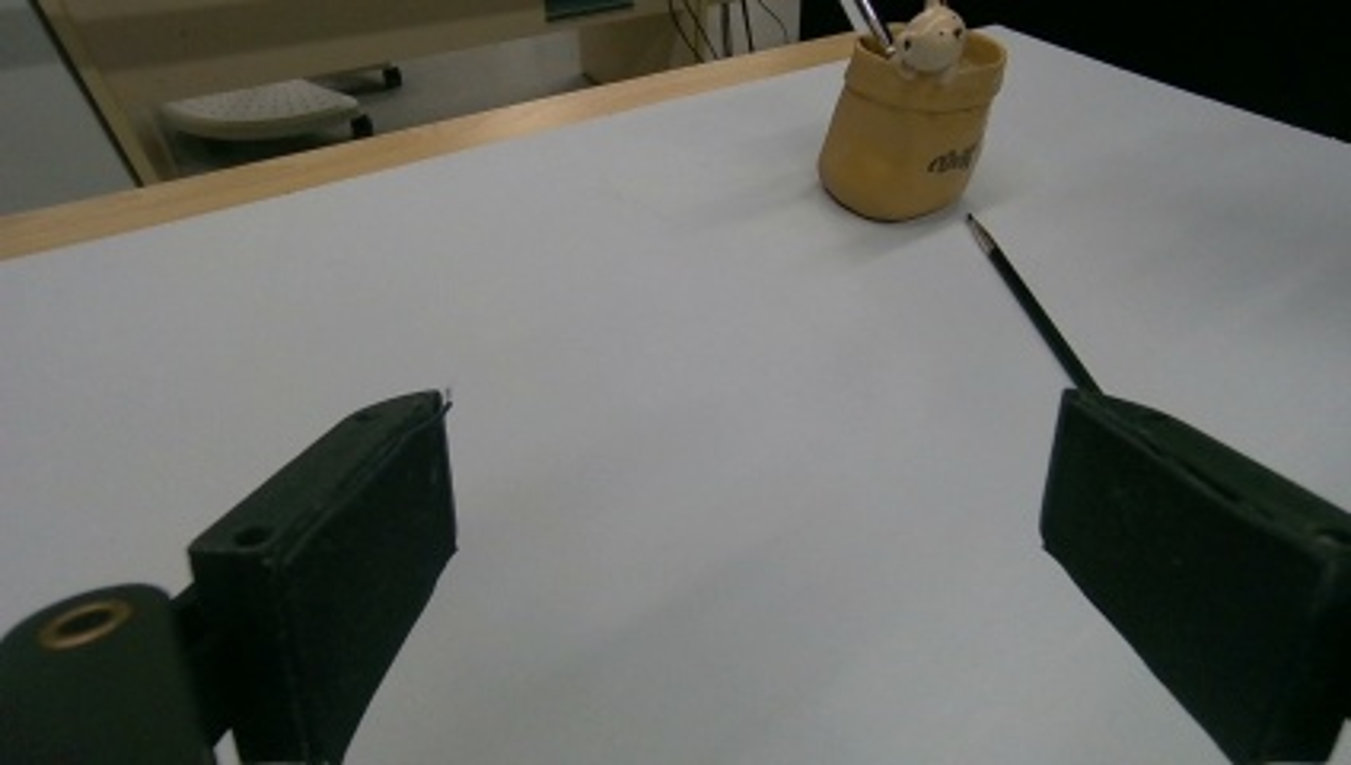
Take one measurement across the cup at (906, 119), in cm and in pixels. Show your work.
Physical size ≈ 7.7 cm
Opposite edges: (838, 100), (982, 142)
Apparent size = sqrt((982 - 838)^2 + (142 - 100)^2) = 150 px
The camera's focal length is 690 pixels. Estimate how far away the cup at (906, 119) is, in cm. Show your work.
Depth = focal length * physical size / apparent size = 690 * 7.7 / 150 = 35.4 cm
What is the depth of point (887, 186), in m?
0.351
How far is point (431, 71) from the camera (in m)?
2.132
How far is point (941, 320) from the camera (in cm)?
30.8
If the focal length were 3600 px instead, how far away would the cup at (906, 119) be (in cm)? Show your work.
Depth = focal length * physical size / apparent size = 3600 * 7.7 / 150 = 184.8 cm
